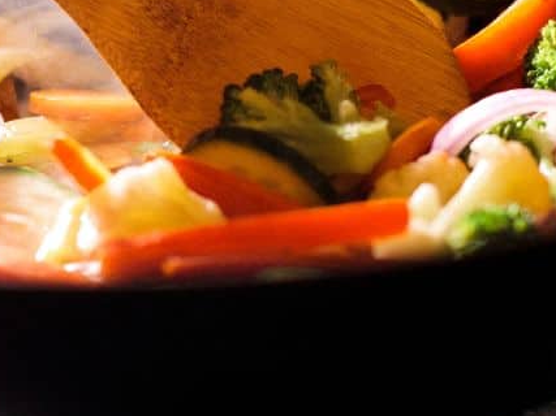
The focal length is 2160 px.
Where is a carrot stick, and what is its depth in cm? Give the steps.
Pixel: (254, 237)
Edge pixels: (100, 259), (408, 212)
Size in the image = sqrt((408 - 100)^2 + (259 - 212)^2) = 312 px
Actual size ≈ 5.2 cm
Distance = focal length * actual size / size in the image = 2160 * 5.2 / 312 = 36.0 cm
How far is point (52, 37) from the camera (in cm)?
51.0
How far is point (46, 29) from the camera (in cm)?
51.0
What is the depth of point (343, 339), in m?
0.32
